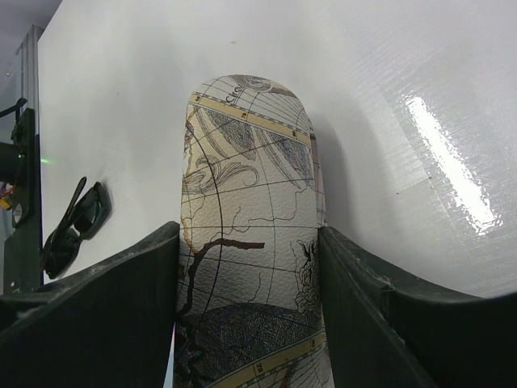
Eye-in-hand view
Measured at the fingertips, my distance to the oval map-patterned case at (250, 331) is 48 mm.
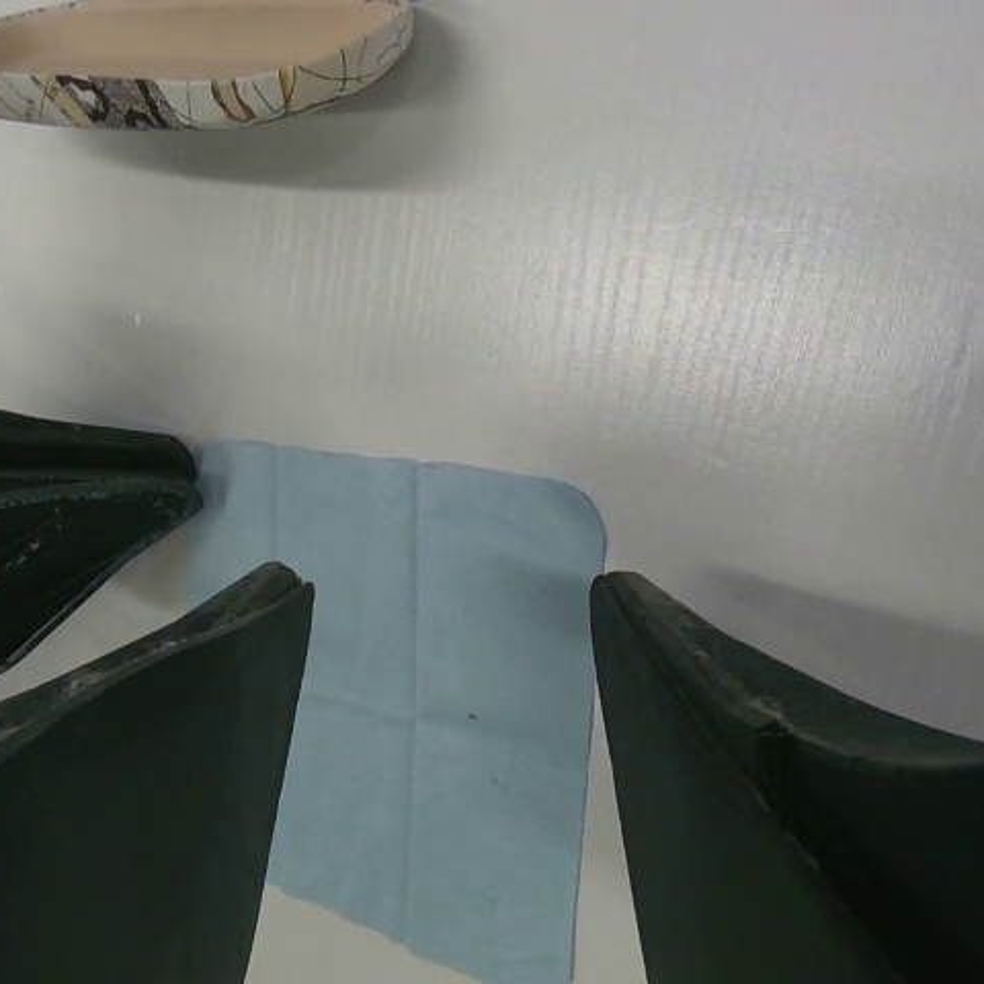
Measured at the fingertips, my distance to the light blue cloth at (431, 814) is 97 mm.
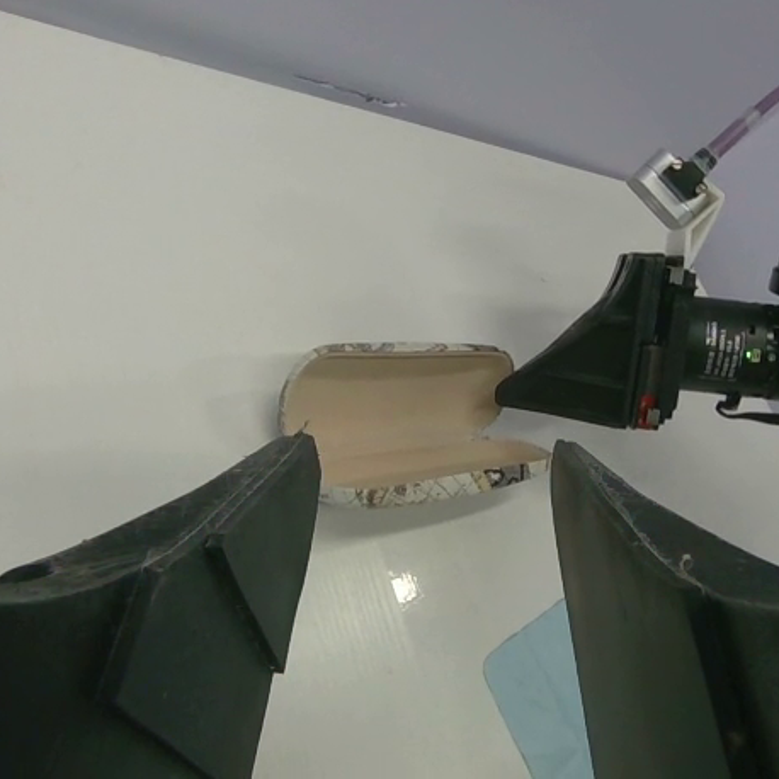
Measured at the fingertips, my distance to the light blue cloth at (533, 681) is 274 mm.
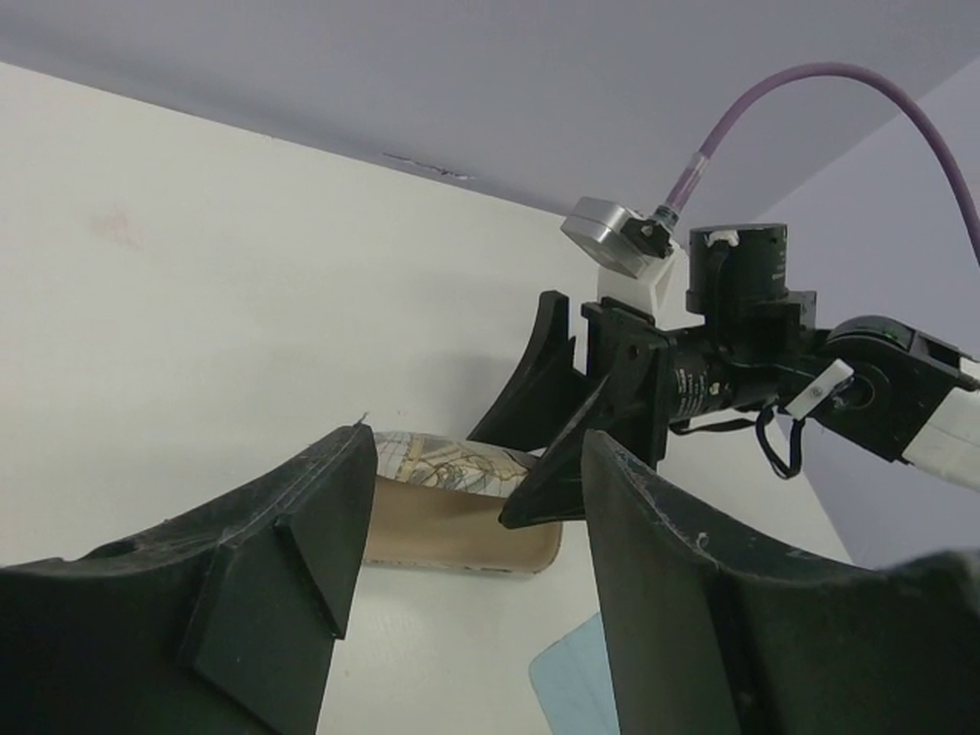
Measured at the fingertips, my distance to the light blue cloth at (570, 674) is 297 mm.
